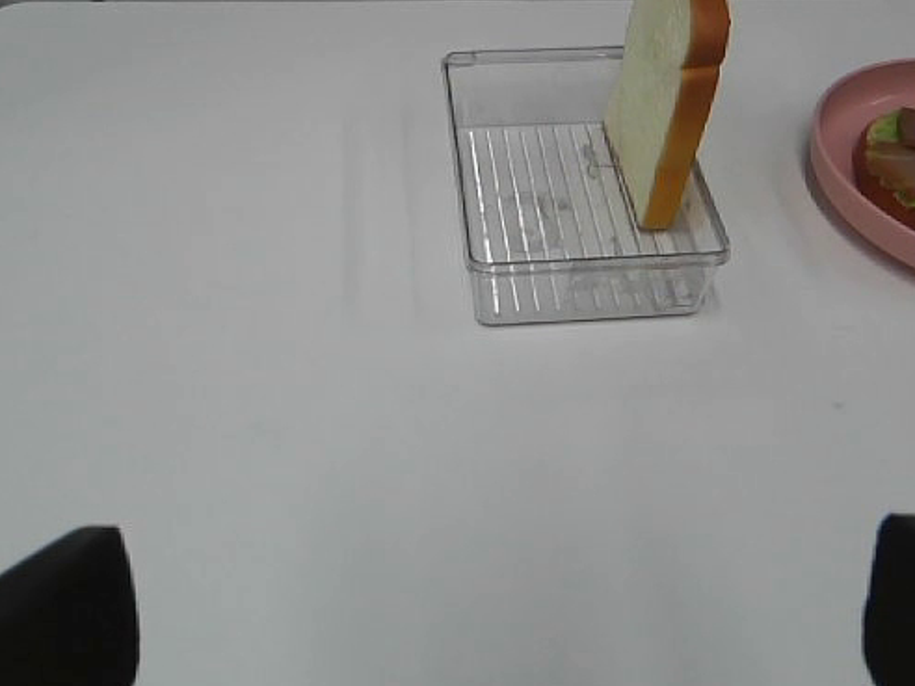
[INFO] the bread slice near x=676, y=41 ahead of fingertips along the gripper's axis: 15.2 in
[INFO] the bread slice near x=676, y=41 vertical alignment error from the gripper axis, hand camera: 2.0 in up
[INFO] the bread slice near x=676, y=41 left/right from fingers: 3.7 in to the right
